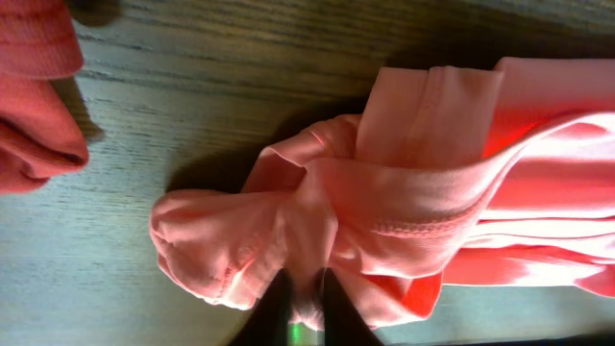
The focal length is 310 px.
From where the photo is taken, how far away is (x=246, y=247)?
0.112m

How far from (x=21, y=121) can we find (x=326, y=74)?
3.62 inches

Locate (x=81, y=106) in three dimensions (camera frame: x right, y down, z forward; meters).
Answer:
(-0.072, -0.022, 0.098)

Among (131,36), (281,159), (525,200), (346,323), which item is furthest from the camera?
(525,200)

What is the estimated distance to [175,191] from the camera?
0.406 feet

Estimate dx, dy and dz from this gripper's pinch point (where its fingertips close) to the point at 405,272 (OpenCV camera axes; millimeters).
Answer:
(33, -1, 9)

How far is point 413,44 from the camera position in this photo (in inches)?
3.75

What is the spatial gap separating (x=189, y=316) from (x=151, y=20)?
21.5cm

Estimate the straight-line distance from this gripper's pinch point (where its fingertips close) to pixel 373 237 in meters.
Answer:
0.026

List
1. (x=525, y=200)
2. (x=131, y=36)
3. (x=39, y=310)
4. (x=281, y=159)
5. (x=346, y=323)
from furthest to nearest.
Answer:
(x=39, y=310) → (x=525, y=200) → (x=281, y=159) → (x=131, y=36) → (x=346, y=323)

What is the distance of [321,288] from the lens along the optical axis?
85 millimetres

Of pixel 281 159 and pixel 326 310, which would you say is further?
pixel 281 159

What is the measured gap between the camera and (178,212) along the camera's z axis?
0.118 meters

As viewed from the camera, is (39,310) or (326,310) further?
(39,310)

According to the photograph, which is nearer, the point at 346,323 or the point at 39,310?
the point at 346,323

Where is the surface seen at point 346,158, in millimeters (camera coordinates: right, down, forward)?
(13, -5, 105)

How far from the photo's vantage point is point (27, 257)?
154 mm

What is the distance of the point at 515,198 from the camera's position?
133 millimetres

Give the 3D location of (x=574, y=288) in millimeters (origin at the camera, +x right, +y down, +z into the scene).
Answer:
(243, 105, 282)

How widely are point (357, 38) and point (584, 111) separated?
3.04 inches

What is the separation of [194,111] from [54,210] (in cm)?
8.4

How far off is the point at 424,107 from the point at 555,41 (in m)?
0.053

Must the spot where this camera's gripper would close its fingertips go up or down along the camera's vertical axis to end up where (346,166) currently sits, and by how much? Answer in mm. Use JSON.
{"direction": "up", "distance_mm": 36}

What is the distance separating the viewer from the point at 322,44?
92 millimetres

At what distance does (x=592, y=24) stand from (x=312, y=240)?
110 mm

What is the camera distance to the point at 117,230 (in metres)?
0.146

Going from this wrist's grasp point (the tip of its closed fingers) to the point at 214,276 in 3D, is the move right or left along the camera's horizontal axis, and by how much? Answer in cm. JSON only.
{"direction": "left", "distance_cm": 3.5}
